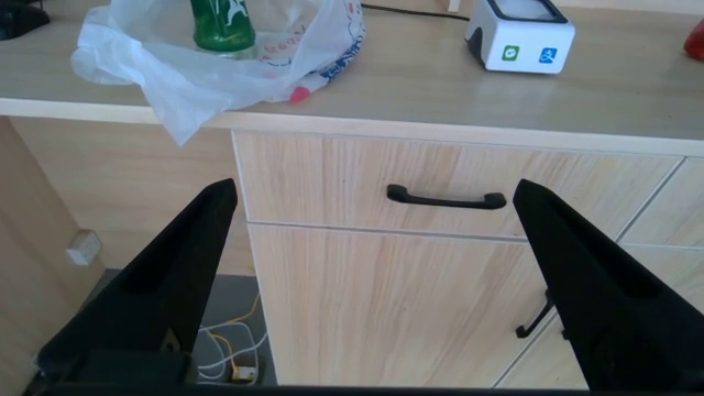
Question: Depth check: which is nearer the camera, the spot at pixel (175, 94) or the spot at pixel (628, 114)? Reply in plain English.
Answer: Looks like the spot at pixel (175, 94).

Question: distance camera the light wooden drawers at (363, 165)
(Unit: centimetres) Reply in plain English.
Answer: Its depth is about 36.9 cm.

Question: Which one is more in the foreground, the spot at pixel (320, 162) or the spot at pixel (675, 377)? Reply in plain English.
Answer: The spot at pixel (675, 377).

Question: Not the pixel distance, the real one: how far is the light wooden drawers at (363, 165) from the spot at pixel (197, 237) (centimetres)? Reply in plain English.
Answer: About 28.3 cm apart.

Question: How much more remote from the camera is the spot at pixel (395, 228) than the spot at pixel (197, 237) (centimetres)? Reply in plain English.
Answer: Roughly 33.5 cm.

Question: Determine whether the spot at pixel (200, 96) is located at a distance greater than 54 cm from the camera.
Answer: nope

